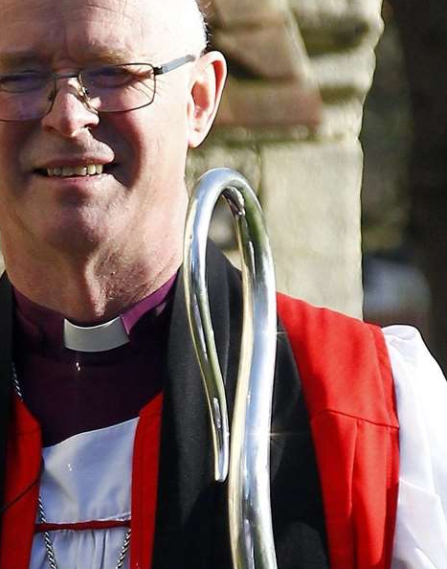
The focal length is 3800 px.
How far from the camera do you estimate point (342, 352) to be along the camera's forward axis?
17.5 ft

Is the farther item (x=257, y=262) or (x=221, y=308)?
(x=221, y=308)

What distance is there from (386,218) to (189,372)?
2691 cm

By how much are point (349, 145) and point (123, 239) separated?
6162 mm

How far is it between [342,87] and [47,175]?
643 centimetres

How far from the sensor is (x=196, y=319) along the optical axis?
432cm

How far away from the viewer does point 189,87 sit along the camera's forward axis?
544 centimetres

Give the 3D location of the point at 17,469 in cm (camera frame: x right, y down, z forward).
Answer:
(-29, 26, 530)

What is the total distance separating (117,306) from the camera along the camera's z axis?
5385mm

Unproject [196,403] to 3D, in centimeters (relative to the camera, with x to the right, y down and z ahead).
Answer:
(-4, 16, 525)

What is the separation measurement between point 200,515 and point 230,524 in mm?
848

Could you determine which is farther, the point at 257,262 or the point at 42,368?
the point at 42,368

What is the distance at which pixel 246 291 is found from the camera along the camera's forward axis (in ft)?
14.5

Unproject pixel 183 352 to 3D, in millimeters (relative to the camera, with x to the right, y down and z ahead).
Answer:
(-56, 94, 5284)

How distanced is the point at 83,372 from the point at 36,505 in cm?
27

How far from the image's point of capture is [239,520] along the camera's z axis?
420 cm

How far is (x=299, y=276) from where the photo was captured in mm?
11065

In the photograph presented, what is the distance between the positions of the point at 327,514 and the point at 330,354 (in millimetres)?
344

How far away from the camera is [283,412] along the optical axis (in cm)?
523

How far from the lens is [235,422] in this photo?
170 inches
